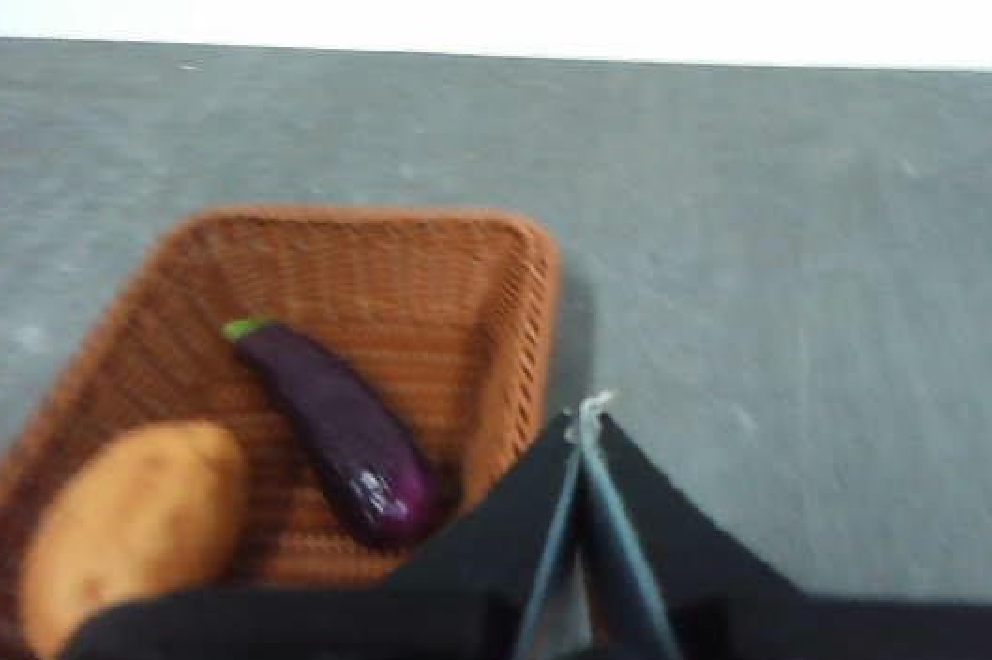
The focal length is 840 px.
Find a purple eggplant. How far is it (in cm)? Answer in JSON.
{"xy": [334, 428], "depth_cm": 34.1}
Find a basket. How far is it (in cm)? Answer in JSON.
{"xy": [351, 220], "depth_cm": 42.9}
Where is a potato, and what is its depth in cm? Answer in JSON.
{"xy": [139, 527], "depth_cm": 28.2}
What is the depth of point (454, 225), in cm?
43.1
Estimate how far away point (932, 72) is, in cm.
73.4
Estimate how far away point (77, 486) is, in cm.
29.4
